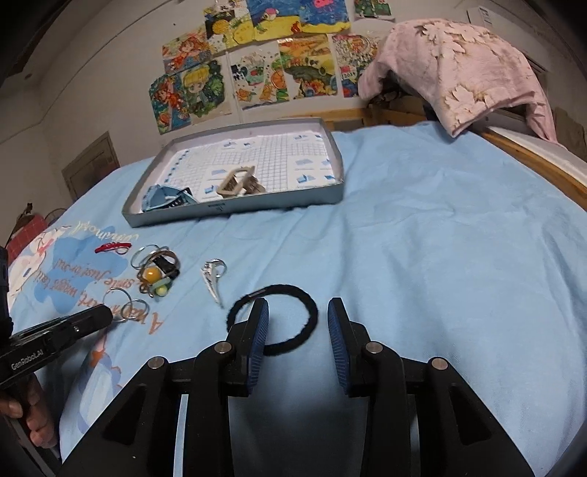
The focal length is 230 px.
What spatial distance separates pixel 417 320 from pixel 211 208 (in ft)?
0.873

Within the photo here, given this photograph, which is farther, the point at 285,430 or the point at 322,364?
the point at 322,364

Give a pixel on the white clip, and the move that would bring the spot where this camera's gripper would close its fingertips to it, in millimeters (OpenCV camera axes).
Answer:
(212, 275), offset (-74, -12, 61)

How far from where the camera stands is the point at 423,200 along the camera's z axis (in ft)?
0.618

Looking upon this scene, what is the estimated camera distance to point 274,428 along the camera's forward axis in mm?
82

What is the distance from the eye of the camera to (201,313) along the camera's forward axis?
0.158 meters

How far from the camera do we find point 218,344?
8.1cm

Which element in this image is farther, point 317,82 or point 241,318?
point 317,82

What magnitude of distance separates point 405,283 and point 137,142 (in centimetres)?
167.6

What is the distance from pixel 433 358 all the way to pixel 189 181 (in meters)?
0.400

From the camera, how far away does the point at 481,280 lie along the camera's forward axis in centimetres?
10.0

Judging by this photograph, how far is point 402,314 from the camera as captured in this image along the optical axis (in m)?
0.110

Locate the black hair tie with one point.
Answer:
(293, 330)

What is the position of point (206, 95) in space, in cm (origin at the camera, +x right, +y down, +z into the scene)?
(-49.7, -84.5, 97.6)

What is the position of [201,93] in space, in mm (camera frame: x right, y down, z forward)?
(-526, -864, 963)

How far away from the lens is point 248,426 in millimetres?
84

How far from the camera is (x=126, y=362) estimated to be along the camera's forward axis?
0.115 meters

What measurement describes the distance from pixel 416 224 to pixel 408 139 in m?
0.288

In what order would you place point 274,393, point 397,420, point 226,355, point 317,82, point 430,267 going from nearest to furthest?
point 397,420, point 226,355, point 274,393, point 430,267, point 317,82
